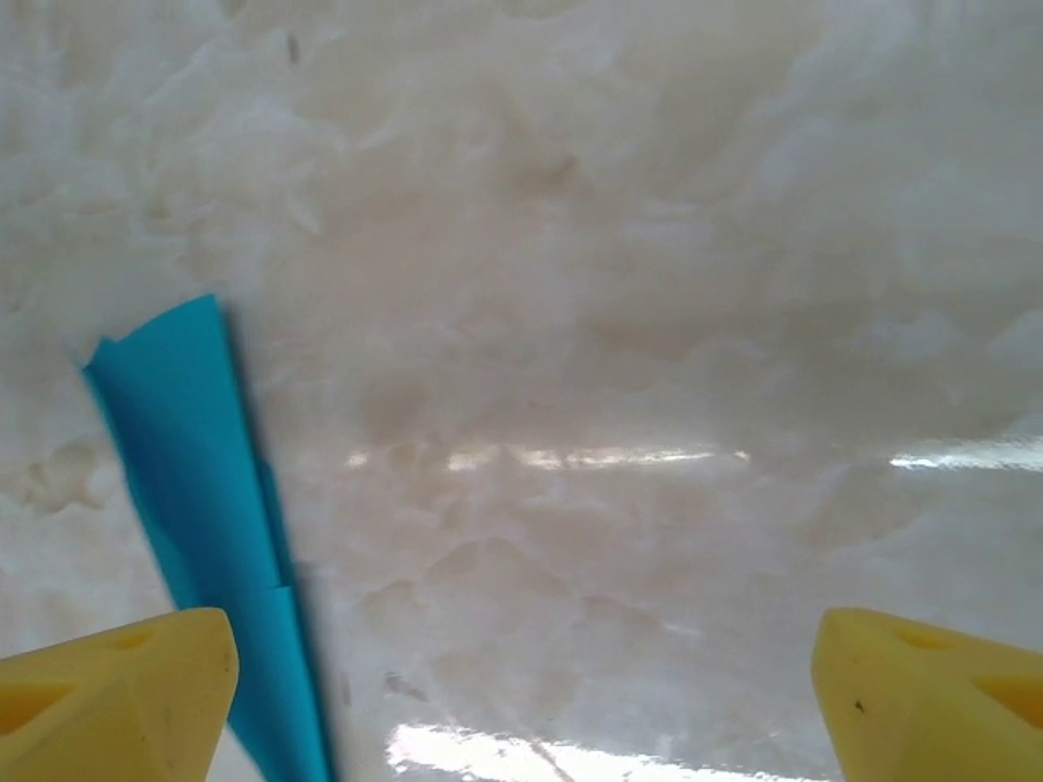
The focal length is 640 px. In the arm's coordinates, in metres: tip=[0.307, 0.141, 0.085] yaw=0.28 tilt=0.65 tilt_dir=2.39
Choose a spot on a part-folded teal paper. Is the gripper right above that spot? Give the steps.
Part-folded teal paper: pixel (165, 383)
Spot straight below the gripper: (630, 561)
Offset right in the image: about -0.160 m
Offset up in the image: about 0.053 m
Image right, in the arm's axes = (cos(yaw), sin(yaw)) = (cos(0.28), sin(0.28)) = (0.961, 0.276)
Image up, in the arm's axes = (-sin(yaw), cos(yaw)) = (-0.276, 0.961)
Move = offset right * image right + offset up * image up = -0.160 * (0.961, 0.276) + 0.053 * (-0.276, 0.961) = (-0.168, 0.007) m
Target = tip + move = (0.307, 0.141) + (-0.168, 0.007) = (0.139, 0.148) m
Distance to move = sqrt((-0.168)^2 + 0.007^2) = 0.168 m
Lined up (within 0.02 m)? 0.168 >= 0.02, so no
